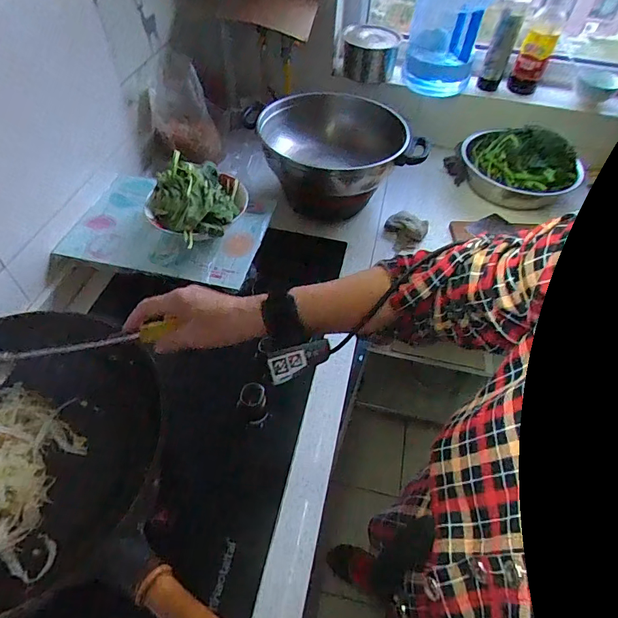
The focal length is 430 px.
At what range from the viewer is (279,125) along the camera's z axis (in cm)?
98.0

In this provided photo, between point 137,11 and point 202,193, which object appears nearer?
point 202,193

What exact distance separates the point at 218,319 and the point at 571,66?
1179 mm

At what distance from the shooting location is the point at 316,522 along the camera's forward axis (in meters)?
0.592

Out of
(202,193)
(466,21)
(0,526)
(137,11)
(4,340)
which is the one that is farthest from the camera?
(466,21)

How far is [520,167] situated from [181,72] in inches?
31.46

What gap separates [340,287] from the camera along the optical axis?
45.1cm

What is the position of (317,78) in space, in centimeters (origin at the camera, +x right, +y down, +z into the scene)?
(2.3, -66.2, 122.8)

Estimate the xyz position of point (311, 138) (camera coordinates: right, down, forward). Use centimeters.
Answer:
(0.7, -40.1, 100.9)

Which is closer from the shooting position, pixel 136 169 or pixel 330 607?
pixel 136 169

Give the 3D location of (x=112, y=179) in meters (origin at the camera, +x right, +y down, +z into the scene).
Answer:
(-0.411, -0.269, 0.893)

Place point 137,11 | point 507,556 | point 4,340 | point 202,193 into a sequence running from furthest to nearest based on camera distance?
point 137,11 > point 202,193 > point 4,340 > point 507,556

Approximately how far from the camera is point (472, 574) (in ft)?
0.954

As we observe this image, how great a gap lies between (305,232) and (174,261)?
0.318m

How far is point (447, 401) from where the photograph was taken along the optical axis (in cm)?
142.4

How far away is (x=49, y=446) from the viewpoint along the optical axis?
0.529 meters

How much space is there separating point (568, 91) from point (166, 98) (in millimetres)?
1004

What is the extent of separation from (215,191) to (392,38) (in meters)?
0.702

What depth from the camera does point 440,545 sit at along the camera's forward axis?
0.319 m

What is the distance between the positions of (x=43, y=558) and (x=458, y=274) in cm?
52.2

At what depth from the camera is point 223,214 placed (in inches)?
28.55

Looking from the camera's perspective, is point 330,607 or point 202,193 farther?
point 330,607

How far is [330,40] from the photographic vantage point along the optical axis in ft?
3.556
